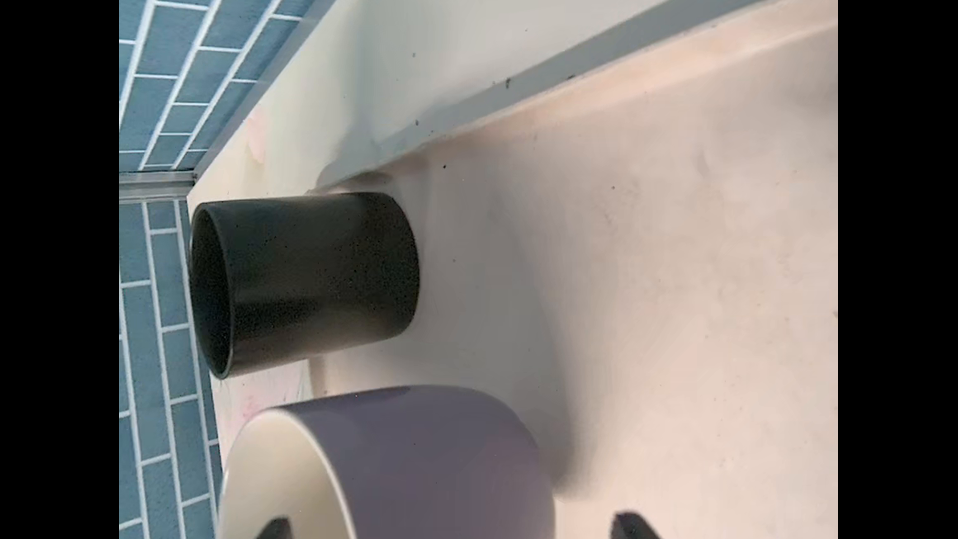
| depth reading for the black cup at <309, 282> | 26.1 cm |
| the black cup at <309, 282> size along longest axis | 12.6 cm |
